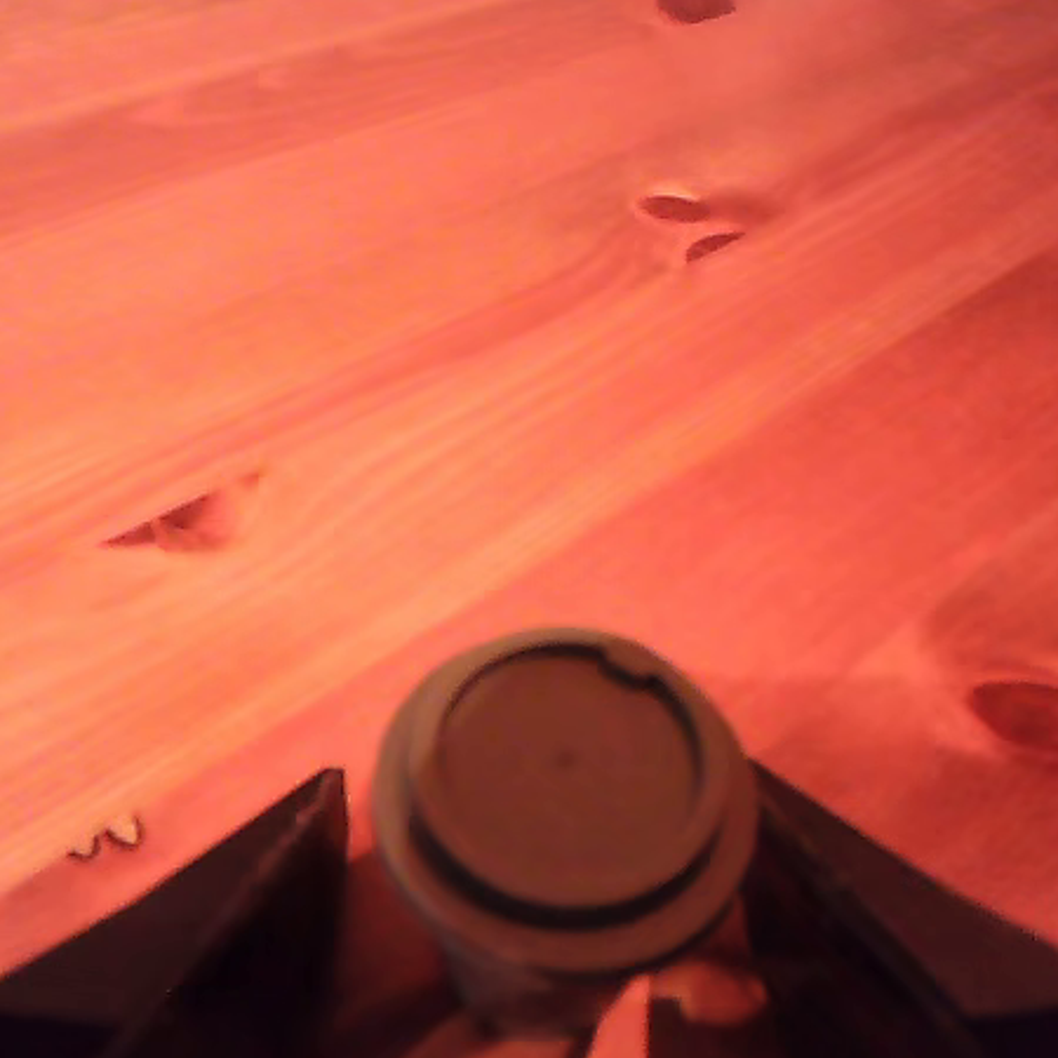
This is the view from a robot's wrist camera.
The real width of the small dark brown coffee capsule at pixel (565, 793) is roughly 3 cm.
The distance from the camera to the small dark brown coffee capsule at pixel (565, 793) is 10 cm.
